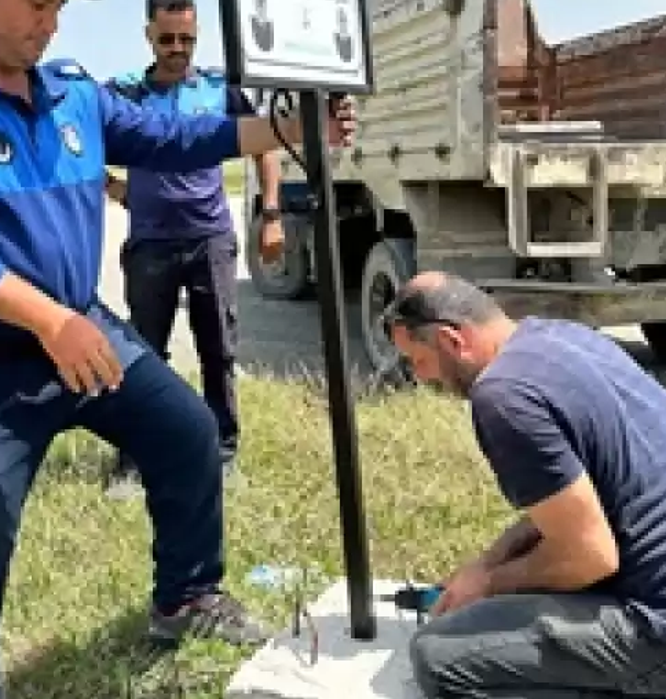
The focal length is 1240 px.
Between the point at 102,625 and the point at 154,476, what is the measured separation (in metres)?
0.65

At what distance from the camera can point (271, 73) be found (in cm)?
237

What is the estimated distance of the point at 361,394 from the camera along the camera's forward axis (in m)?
5.88

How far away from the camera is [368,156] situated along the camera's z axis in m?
6.64

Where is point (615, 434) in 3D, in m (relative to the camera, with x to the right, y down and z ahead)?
(0.53, 0.16, 2.36)

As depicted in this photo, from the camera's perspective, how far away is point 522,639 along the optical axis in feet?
8.04

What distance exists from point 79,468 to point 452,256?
6.66ft

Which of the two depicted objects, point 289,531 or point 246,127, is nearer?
point 246,127

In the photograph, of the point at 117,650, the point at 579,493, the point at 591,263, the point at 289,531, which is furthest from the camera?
the point at 591,263

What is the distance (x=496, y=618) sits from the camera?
2.50 meters

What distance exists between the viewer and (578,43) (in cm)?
918

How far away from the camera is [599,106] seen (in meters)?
8.80

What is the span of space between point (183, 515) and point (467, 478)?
1.61m

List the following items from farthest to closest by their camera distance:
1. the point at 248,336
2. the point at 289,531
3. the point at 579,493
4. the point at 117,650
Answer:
the point at 248,336, the point at 289,531, the point at 117,650, the point at 579,493

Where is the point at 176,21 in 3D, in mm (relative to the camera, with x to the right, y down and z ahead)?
(-537, -1129, 4207)

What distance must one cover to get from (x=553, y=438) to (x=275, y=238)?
239cm

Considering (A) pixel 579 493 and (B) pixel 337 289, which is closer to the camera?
(A) pixel 579 493

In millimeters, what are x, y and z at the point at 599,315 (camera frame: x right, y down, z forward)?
(1148, -148, 5406)

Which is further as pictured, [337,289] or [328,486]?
[328,486]

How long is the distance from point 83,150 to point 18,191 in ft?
0.80

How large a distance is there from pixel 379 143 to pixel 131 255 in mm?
2319

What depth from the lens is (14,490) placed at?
2544 mm

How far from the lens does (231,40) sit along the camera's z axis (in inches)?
88.2
